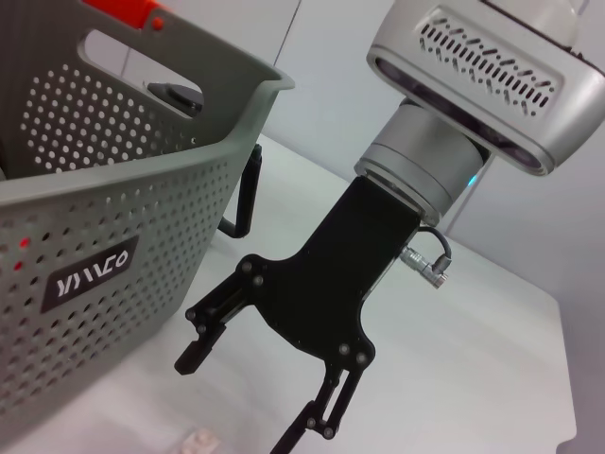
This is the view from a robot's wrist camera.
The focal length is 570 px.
Question: Which is nearer to the camera, would you say: pixel (x=600, y=217) or pixel (x=267, y=382)? Answer in a sentence.
Answer: Of pixel (x=600, y=217) and pixel (x=267, y=382), nearest the camera position is pixel (x=267, y=382).

Question: If you stretched a string from pixel (x=267, y=382) straight to pixel (x=483, y=329), how long would it be? In centimeters, please. Round it. Answer in a sentence.
Answer: The distance separating pixel (x=267, y=382) and pixel (x=483, y=329) is roughly 34 cm.

Question: Find out if pixel (x=483, y=329) is farther than 200 cm from the camera
(Y/N)
Answer: N.

Question: Say the depth of pixel (x=22, y=143). In centimeters, please. Round it. Answer in a sentence.
Answer: In camera coordinates, pixel (x=22, y=143) has a depth of 47 cm.

Question: How far do you reckon pixel (x=22, y=143) is from pixel (x=600, y=217)? In centimeters, please. Round it. Answer in a sentence.
Answer: The vector from pixel (x=22, y=143) to pixel (x=600, y=217) has a length of 75 cm.

Question: Less than 60 cm from the camera: is that where pixel (x=337, y=78) is? (Y/N)
Answer: N.

Question: Pixel (x=168, y=180) and pixel (x=149, y=426): which one is nearer to the camera? Answer in a sentence.
Answer: When pixel (x=168, y=180) and pixel (x=149, y=426) are compared by distance to the camera, the closer is pixel (x=168, y=180).

